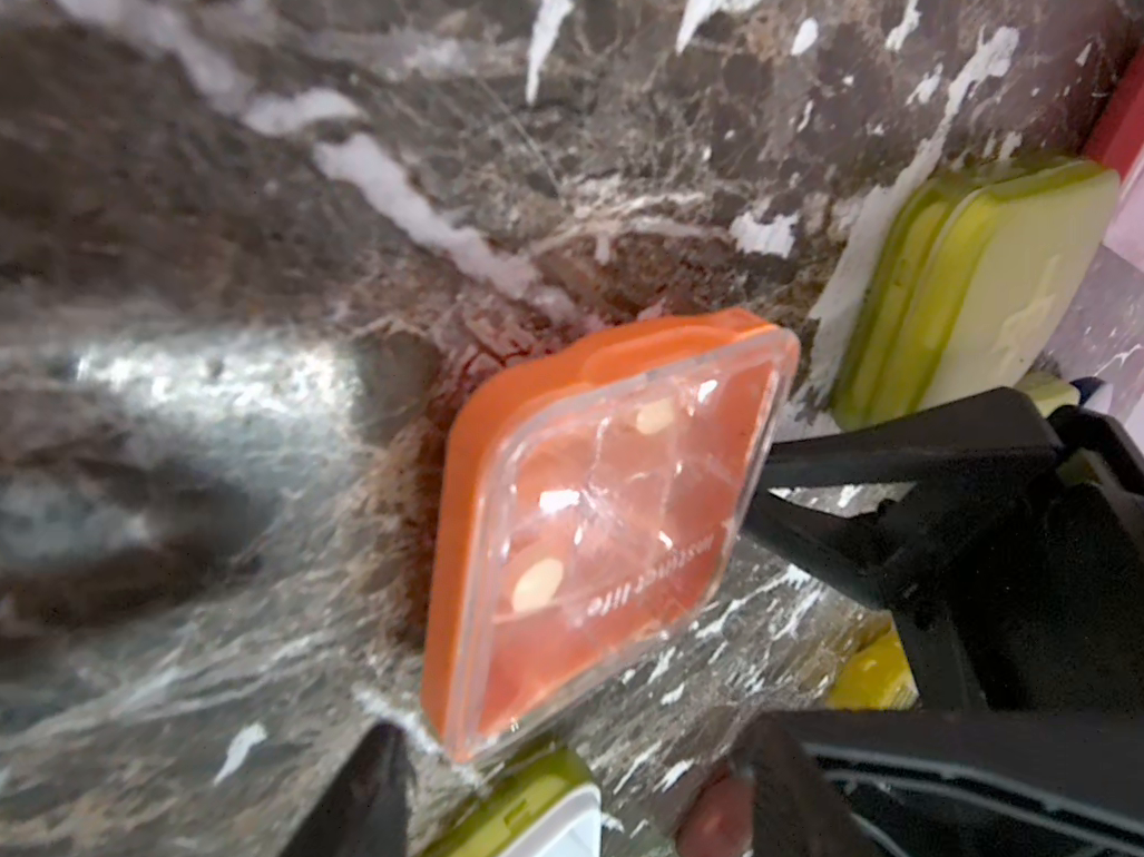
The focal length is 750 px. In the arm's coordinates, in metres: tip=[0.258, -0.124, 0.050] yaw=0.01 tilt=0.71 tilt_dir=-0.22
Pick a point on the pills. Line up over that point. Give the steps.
Pills: pixel (537, 585)
Going straight down, the gripper lands at: (475, 631)
Offset right in the picture ≈ 0.012 m
Offset up in the picture ≈ -0.002 m
Picture right, in the arm's axes = (cos(yaw), sin(yaw)) = (cos(0.01), sin(0.01)) = (1.000, 0.010)
Picture up, in the arm's axes = (-sin(yaw), cos(yaw)) = (-0.010, 1.000)
Move = offset right · picture right + offset up · picture up = 0.012 · (1.000, 0.010) + (-0.002) · (-0.010, 1.000) = (0.012, -0.002) m
Goal = tip + move = (0.258, -0.124) + (0.012, -0.002) = (0.270, -0.126) m
Distance to move = √(0.012² + (-0.002)²) = 0.012 m
Lined up to begin with (within 0.02 m)? 0.012 < 0.02, so yes
